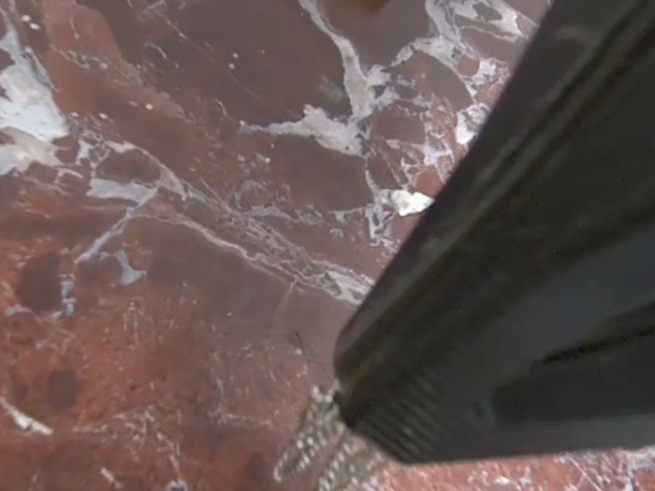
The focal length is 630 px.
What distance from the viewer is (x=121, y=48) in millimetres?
190

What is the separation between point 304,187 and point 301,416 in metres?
0.069

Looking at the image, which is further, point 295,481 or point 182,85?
point 182,85

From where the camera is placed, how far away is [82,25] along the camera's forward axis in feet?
0.621

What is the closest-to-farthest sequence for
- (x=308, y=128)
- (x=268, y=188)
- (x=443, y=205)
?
(x=443, y=205) → (x=268, y=188) → (x=308, y=128)

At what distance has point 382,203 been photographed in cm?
19.9

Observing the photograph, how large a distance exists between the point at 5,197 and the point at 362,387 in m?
0.108

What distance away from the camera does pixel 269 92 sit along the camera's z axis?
20.8cm

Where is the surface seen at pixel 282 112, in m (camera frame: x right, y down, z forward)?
(-0.016, -0.039, 0.204)

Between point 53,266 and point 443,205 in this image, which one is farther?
point 53,266

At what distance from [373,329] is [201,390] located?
2.75 inches

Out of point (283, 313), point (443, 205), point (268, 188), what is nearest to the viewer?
point (443, 205)

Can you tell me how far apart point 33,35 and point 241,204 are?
79 mm

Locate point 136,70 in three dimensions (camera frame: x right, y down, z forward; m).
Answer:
(-0.059, -0.049, 0.187)

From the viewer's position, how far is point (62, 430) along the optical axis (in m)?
0.118

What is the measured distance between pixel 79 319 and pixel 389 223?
0.098 m

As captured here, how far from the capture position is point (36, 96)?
0.541ft

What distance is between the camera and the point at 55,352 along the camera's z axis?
0.127 m

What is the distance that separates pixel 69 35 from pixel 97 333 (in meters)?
0.097

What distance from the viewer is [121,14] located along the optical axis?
0.200 m

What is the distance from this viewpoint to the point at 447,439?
8.0cm

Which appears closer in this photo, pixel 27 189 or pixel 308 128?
pixel 27 189

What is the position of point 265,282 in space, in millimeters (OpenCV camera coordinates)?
(-17, 9, 162)
